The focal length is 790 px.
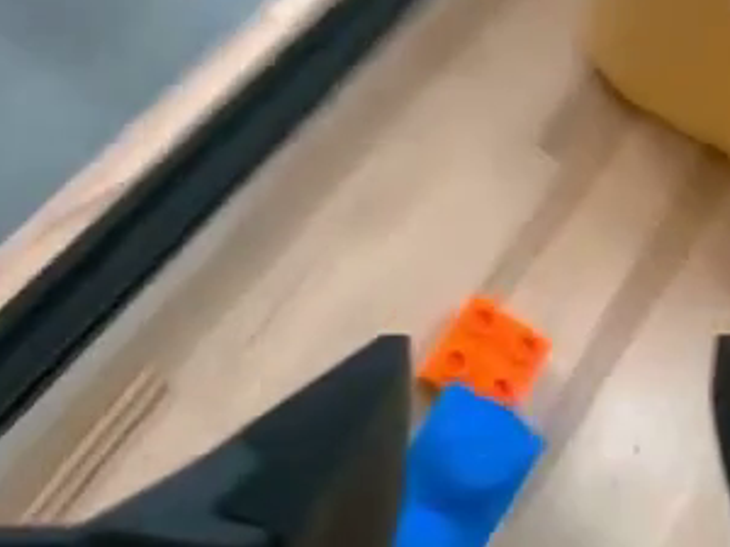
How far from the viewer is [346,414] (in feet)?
0.266

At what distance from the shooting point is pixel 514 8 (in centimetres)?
30.2

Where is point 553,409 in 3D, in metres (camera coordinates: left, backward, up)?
(-0.063, -0.256, -0.045)

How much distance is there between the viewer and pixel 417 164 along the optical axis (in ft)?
0.925

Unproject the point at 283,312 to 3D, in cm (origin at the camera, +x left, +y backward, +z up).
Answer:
(2.5, -26.6, -1.2)

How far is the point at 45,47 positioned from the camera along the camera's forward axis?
1.243m

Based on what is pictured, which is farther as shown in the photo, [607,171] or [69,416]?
[607,171]

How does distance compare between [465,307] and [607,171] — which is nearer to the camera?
[465,307]

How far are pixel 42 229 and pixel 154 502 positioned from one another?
0.214m

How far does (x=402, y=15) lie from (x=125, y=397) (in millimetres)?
167

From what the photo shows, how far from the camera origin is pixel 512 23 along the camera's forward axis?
0.984 feet

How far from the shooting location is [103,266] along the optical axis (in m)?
0.260

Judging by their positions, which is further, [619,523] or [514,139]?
[514,139]

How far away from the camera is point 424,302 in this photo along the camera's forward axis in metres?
0.267

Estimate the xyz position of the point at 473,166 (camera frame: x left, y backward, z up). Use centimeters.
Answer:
(-4.0, -28.2, 3.9)

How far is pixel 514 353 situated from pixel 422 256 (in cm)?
5.1

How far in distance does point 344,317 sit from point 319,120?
7.3cm

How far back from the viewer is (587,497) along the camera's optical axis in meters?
0.247

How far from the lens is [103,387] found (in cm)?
25.8

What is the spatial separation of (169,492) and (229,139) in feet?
0.714

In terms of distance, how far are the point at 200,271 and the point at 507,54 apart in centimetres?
13.8
